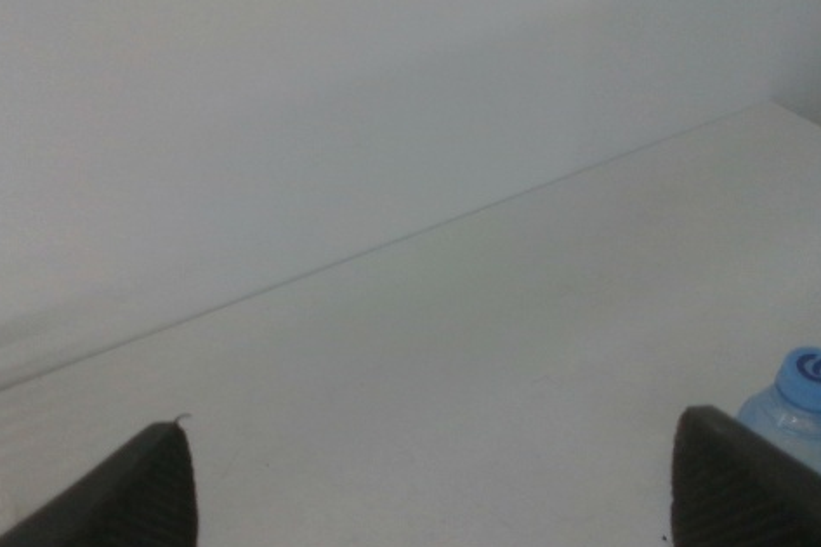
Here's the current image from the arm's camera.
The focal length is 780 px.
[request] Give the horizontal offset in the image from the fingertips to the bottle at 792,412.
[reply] 0.212 metres to the right
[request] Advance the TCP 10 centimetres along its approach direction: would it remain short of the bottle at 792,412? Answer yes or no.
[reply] Yes
